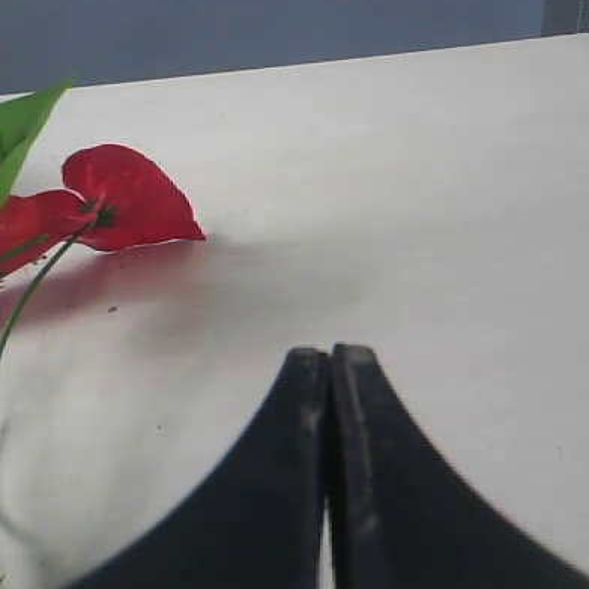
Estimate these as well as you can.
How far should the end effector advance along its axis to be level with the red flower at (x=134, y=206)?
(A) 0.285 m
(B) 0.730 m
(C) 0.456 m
(A)
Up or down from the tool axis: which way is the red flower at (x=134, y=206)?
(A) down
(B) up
(A)
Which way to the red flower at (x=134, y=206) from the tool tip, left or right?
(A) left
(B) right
(A)
